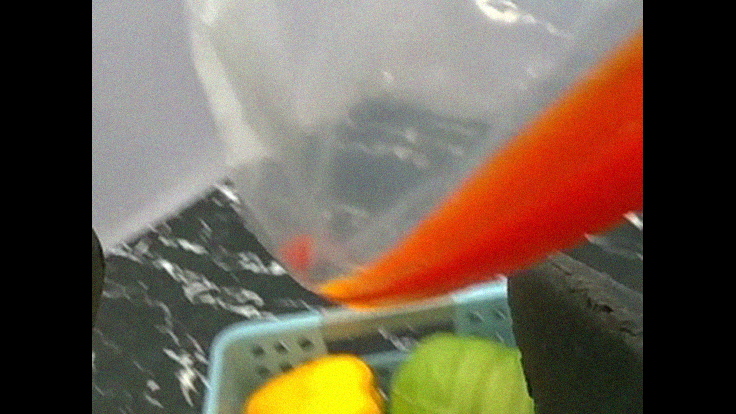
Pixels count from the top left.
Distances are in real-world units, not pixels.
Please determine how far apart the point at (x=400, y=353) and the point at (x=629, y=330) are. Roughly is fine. It comes to 14 inches.
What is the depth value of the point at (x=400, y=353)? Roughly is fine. The point at (x=400, y=353) sits about 17 inches away.
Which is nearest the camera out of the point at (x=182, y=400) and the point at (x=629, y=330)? The point at (x=629, y=330) is the nearer one.
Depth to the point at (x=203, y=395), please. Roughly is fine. Looks like 19 inches.
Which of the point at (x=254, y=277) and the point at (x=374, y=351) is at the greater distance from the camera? The point at (x=254, y=277) is deeper.
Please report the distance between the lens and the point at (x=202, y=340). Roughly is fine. The depth is 21 inches.
